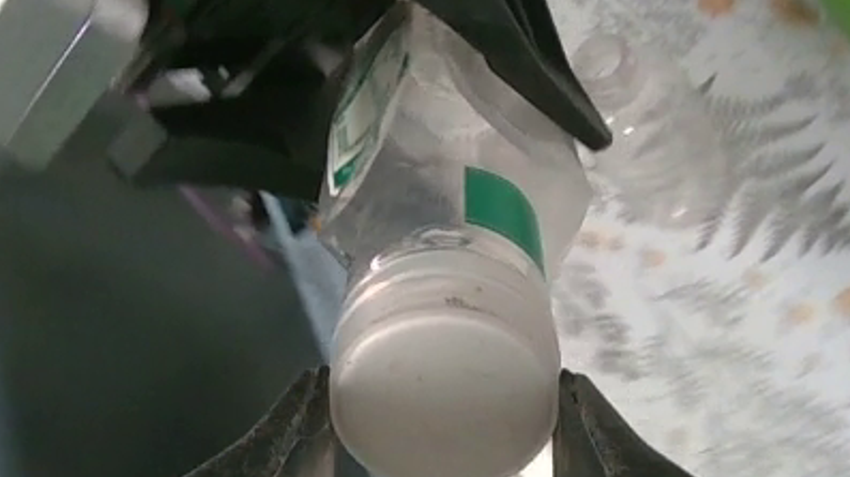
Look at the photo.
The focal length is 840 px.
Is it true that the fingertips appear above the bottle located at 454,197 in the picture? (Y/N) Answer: N
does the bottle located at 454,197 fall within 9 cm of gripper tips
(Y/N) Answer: Y
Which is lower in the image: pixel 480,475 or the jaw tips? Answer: pixel 480,475
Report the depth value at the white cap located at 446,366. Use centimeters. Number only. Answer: 13.6
